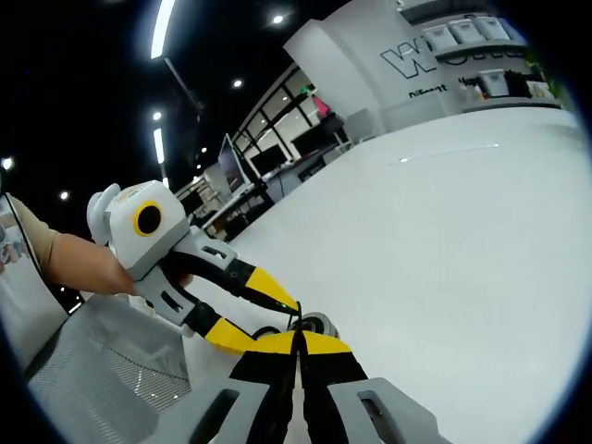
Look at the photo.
which is nearer, the surface at [294, 123] or the surface at [316, 144]
The surface at [316, 144]
So which is further, the surface at [452, 170] or the surface at [392, 119]?
The surface at [392, 119]
the camera and the surface at [270, 220] more than 1300mm apart? Reply YES or NO.
NO
